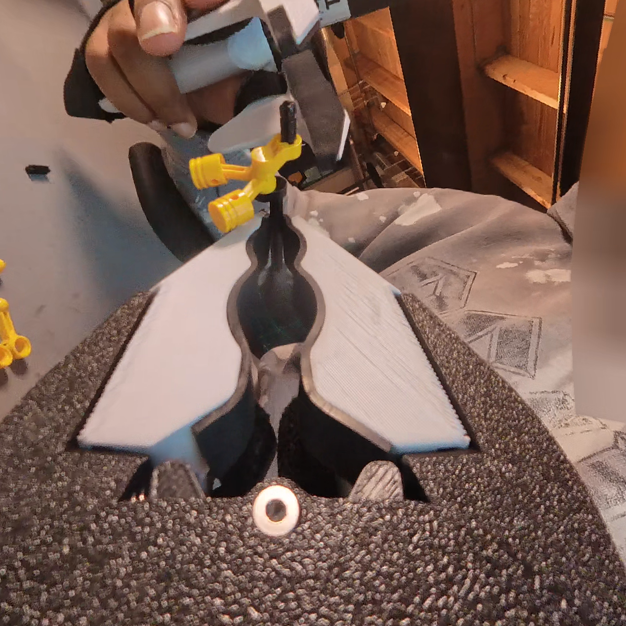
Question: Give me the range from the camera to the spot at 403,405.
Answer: Estimated at 0.075 metres.

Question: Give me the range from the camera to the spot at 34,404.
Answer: Estimated at 0.069 metres.

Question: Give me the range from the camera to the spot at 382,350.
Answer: Estimated at 0.084 metres.

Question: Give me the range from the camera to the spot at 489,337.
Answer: Estimated at 0.283 metres.

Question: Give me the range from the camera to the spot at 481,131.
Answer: Estimated at 4.500 metres.

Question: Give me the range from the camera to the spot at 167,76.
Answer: Estimated at 0.177 metres.

